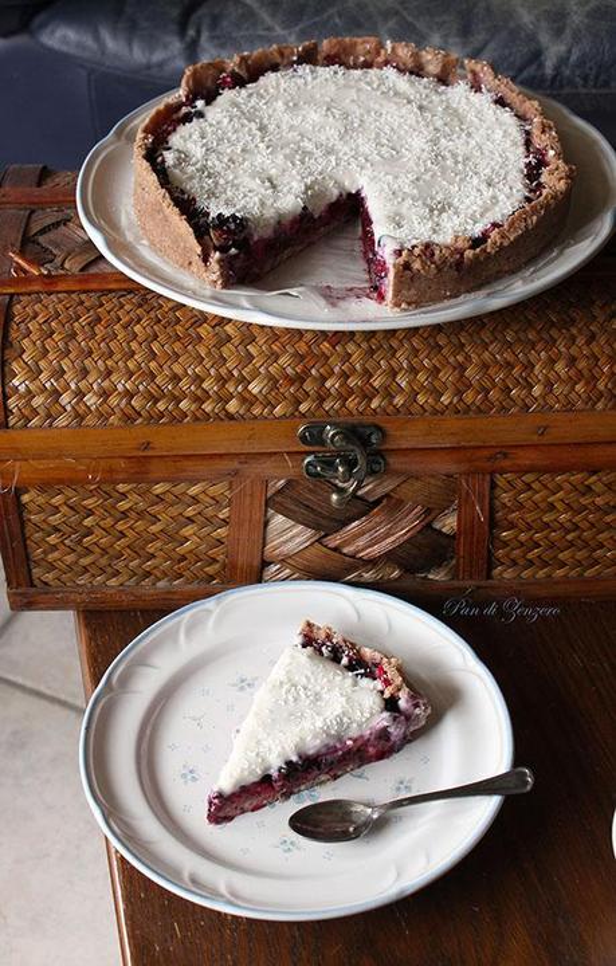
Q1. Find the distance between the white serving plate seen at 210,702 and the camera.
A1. 94 cm.

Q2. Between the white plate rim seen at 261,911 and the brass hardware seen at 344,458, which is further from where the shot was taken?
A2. I'd go with the brass hardware.

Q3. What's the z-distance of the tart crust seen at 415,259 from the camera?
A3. Somewhere near 95 cm.

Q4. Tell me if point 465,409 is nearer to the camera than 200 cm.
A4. yep

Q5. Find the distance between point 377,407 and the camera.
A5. About 97 cm from the camera.

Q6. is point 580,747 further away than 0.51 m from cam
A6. yep

